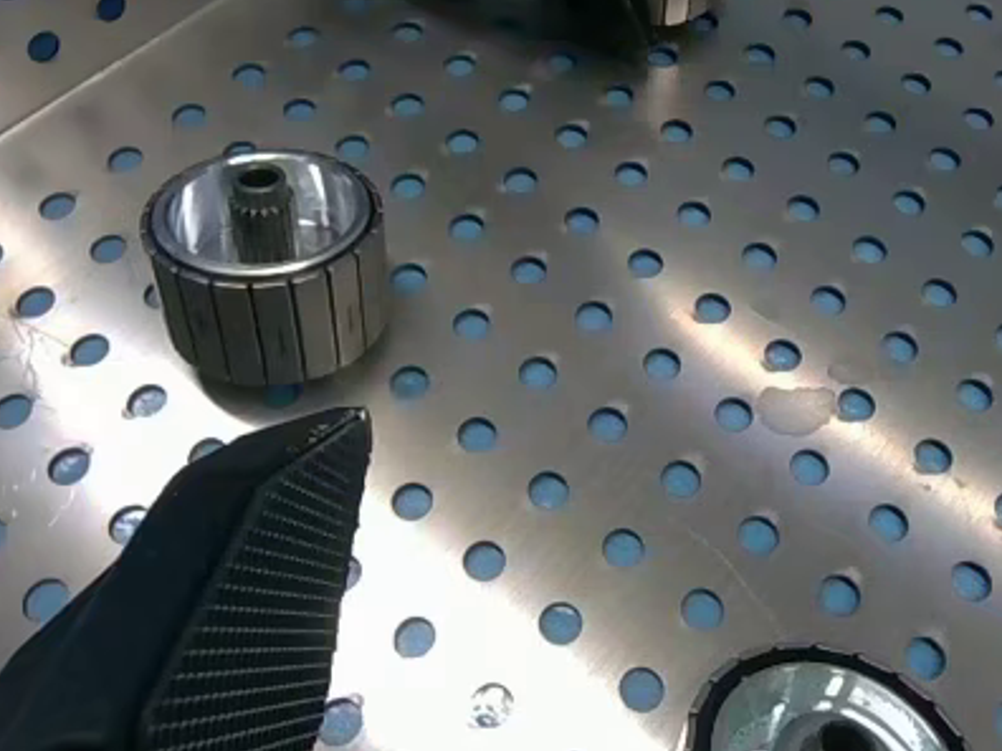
How wide does the metal roller seen at (261, 241) measure?
3.8cm
